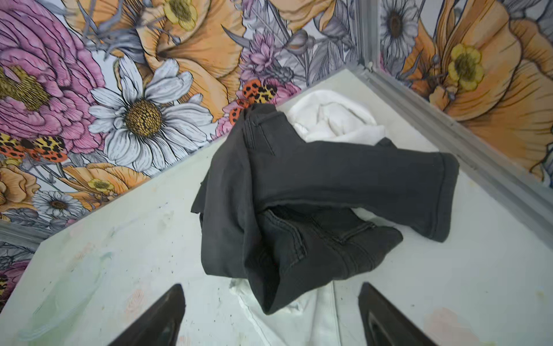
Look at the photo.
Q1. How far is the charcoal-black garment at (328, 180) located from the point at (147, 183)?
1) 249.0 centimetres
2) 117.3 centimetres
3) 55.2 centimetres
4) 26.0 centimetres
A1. 3)

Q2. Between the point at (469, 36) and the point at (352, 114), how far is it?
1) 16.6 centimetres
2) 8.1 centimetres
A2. 1)

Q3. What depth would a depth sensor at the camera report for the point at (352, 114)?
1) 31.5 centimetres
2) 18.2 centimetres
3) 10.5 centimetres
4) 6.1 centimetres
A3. 1)

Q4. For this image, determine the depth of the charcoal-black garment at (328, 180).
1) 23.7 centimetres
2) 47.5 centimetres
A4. 1)

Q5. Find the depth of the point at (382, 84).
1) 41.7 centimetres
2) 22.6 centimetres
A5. 1)

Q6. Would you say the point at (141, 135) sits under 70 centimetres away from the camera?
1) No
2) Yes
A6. 2)

